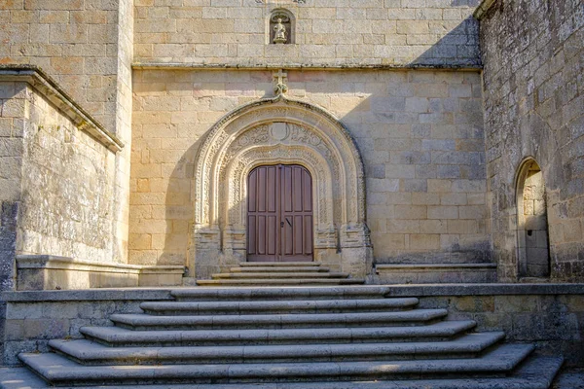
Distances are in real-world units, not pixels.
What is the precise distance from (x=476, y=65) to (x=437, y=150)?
168cm

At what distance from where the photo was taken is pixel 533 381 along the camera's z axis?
5605 mm

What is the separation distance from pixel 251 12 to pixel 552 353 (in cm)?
757

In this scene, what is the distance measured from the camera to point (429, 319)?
22.0 ft

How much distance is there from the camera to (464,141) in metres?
11.0

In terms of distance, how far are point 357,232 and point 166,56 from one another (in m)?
4.60

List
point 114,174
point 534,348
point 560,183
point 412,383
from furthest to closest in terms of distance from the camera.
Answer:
point 114,174 > point 560,183 > point 534,348 > point 412,383

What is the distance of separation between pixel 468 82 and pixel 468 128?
34.2 inches

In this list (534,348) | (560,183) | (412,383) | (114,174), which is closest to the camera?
(412,383)

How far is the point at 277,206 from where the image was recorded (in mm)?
11039

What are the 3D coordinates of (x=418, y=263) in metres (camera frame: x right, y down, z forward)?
(2.18, 1.19, 10.66)

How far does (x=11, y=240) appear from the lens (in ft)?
22.2

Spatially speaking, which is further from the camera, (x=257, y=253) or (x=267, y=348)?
(x=257, y=253)

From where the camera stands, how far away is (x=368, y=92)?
11078 millimetres

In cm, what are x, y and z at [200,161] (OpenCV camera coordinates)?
(-159, -56, 1065)

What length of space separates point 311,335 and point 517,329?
249 centimetres

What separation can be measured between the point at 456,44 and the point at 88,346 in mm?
8234

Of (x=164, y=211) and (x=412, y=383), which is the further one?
(x=164, y=211)

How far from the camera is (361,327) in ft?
21.9

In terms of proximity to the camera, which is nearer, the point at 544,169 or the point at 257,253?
the point at 544,169

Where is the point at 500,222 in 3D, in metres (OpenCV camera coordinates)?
(3.48, 0.46, 10.28)

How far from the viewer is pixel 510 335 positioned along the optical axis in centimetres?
704

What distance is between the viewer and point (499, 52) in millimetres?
10344
